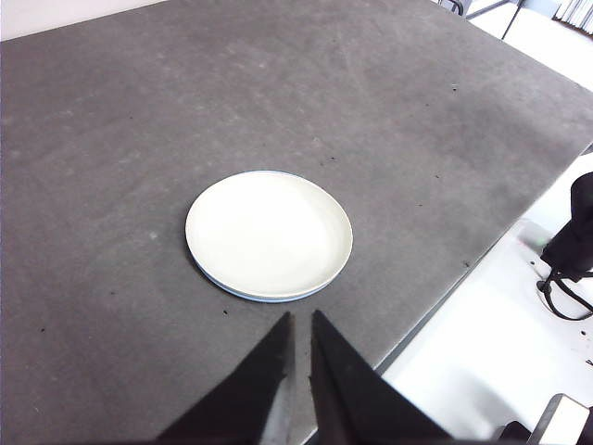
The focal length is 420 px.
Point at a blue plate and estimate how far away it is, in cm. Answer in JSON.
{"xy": [242, 294], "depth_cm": 48.0}
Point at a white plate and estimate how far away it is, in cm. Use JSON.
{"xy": [269, 233], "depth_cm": 53.7}
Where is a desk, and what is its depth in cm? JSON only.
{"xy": [111, 139], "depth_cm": 60.4}
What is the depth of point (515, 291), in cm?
54.2
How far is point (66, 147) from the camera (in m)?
0.582
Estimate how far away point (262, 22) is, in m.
0.867
